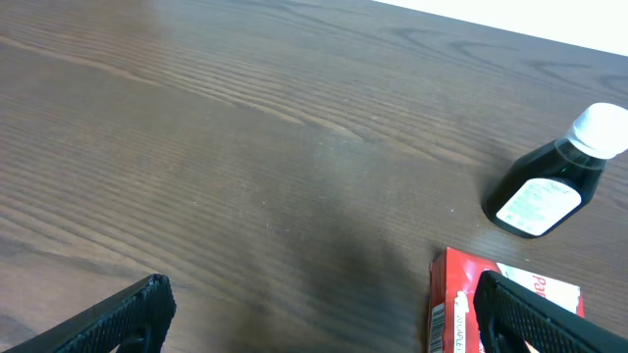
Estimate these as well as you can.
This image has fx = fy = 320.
<question>If the white cap near (599, 131) is the target, is a rightward correction in the camera view the wrong move?</question>
<answer>no</answer>
<question>Suppose the picture is rotated 270 degrees clockwise. Is the red box near (456, 269) then in the bottom or top half?</question>
<answer>top</answer>
